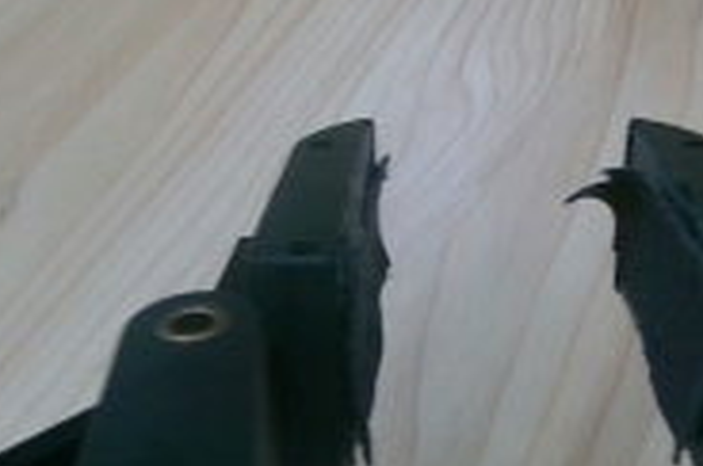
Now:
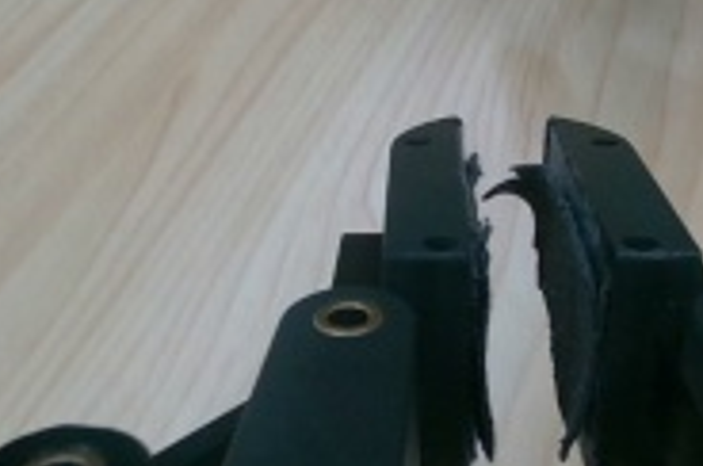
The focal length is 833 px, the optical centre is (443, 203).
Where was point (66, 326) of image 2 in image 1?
[148, 164]
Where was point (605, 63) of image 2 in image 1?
out of view
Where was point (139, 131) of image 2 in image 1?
out of view
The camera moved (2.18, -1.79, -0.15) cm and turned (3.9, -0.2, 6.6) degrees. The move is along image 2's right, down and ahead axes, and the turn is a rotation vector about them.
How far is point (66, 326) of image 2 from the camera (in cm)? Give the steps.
In image 1: (148, 164)
Lens distortion: small
Without the rotation = (148, 164) rotated by (-3.9, 0.2, -6.6) degrees = (152, 255)
Parallax in x = 152 - 66 = 86 px
Pixels from centre = 152 - 443 = -291 px
Depth = (focal length × move right - pixels from centre × move ahead) / parallax = (833 × 2.18 - (-291) × (-0.15)) / 86 = (1815.94 - 43.65) / 86 = 1772.29 / 86 = 20.6 cm
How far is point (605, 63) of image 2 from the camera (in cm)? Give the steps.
In image 1: out of view, so can't triangulate
Depth by eye ≈ 22.2 cm
